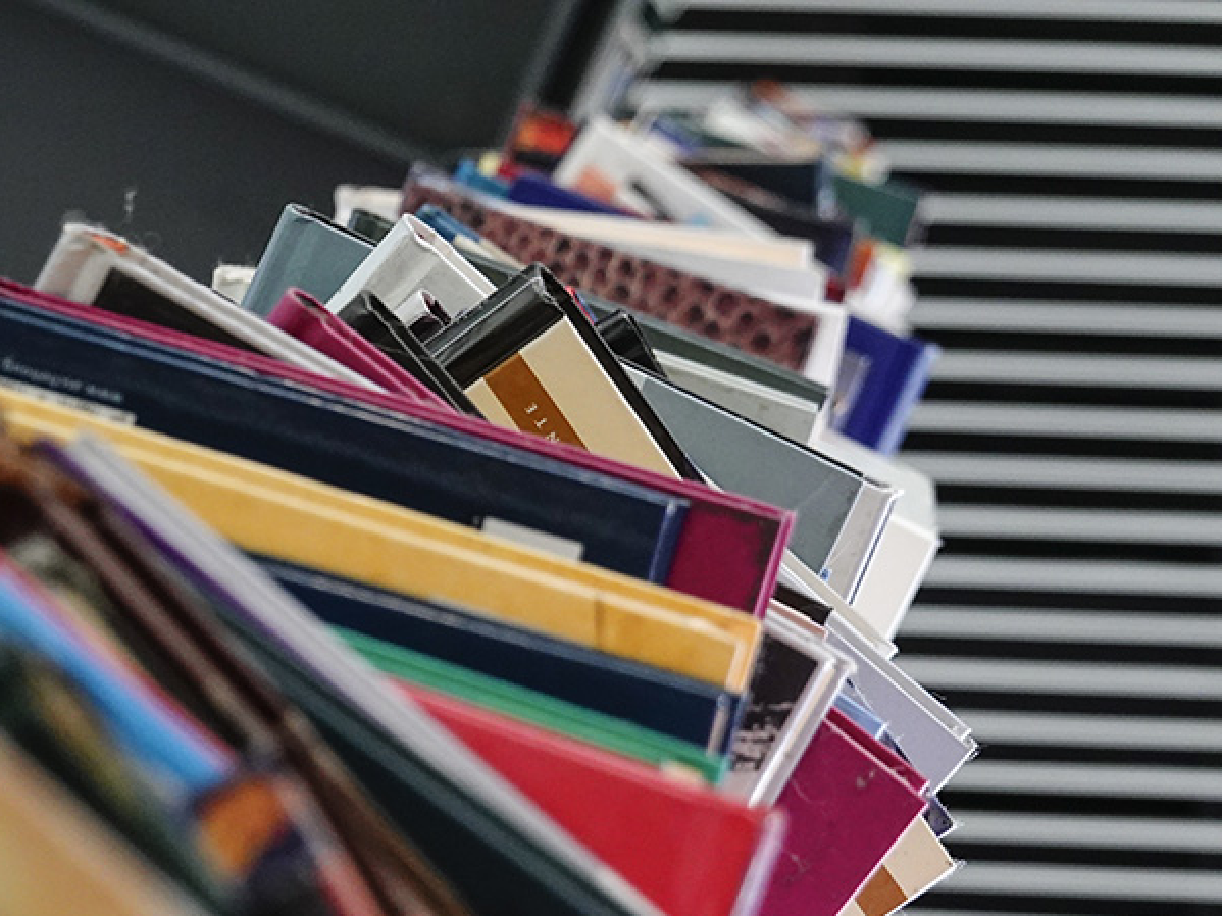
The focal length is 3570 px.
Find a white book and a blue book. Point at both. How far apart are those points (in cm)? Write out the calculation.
White book: pixel (174, 288), depth ~ 112.3 cm
Blue book: pixel (292, 427), depth ~ 103.2 cm
Gap in the image plane ~ 6.3 cm
Depth gap = 112.3 - 103.2 = 9.1 cm
Distance = sqrt(gap in the image plane**2 + depth gap**2) = sqrt(6.3**2 + 9.1**2) = 11.1 cm
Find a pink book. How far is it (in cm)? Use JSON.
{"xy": [710, 525], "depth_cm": 105.3}
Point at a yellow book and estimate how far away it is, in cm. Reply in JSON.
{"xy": [272, 515], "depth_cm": 97.0}
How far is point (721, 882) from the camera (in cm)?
89.3
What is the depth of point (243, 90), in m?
2.118
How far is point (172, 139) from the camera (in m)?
2.074
